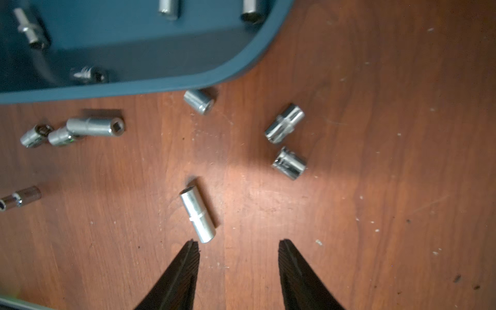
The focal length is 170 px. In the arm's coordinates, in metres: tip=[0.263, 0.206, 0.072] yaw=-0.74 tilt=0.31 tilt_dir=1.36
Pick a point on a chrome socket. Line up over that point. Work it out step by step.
Chrome socket: at (288, 163)
Spot straight below the gripper: (254, 199)
Error right in the image ≈ 0.026 m
Error up in the image ≈ 0.037 m
Image right, in the arm's axes = (cos(yaw), sin(yaw)) = (cos(-0.74), sin(-0.74)) = (0.738, -0.674)
Image up, in the arm's axes = (-sin(yaw), cos(yaw)) = (0.674, 0.738)
Move = error right × image right + error up × image up = 0.026 × (0.738, -0.674) + 0.037 × (0.674, 0.738) = (0.044, 0.010) m
Target = tip + move = (0.263, 0.206) + (0.044, 0.010) = (0.307, 0.216) m
Distance to move = √(0.044² + 0.010²) = 0.045 m
Lined up to begin with (within 0.02 m)? 0.045 ≥ 0.02, so no
